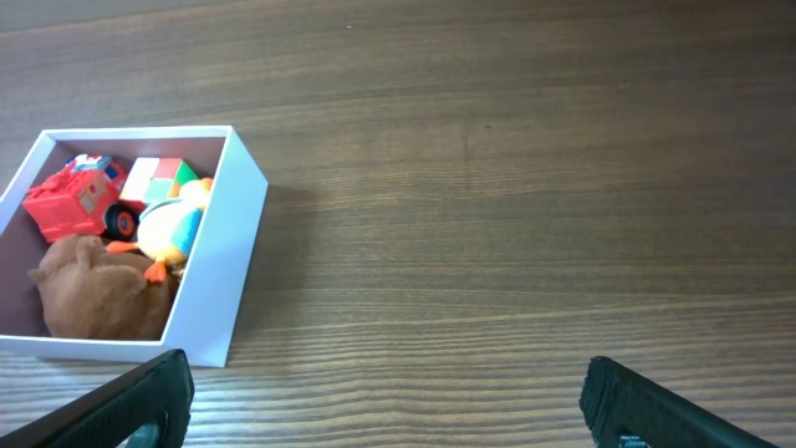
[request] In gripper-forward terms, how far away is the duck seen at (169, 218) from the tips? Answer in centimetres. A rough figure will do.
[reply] 24 centimetres
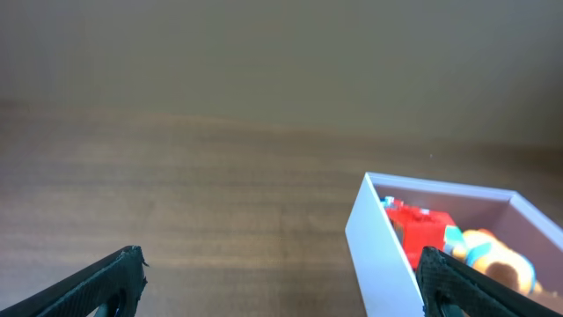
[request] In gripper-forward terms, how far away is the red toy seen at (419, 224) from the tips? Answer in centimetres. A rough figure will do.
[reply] 14 centimetres
